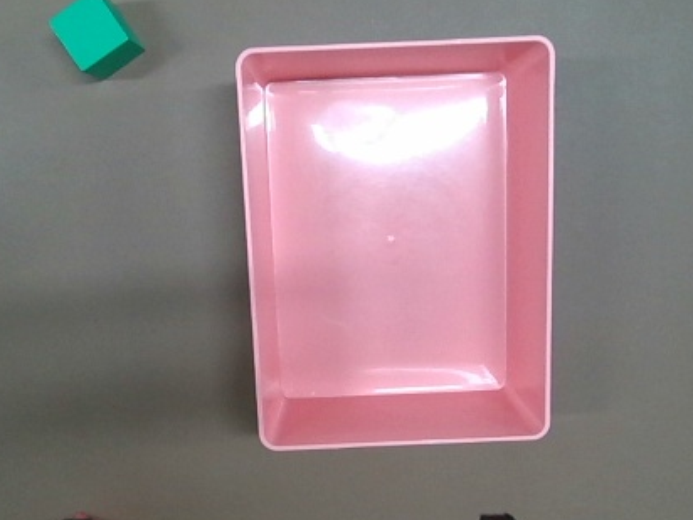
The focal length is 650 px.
Prompt: Camera distance of the spot at (397, 123), in meters? Tell me briefly.
Response: The depth of the spot at (397, 123) is 0.604 m.

Prompt: Camera distance of the spot at (628, 254), in meters? Tell me briefly.
Response: The depth of the spot at (628, 254) is 0.621 m.

Prompt: Camera distance of the spot at (308, 206), in meters? Tell me briefly.
Response: The depth of the spot at (308, 206) is 0.612 m.

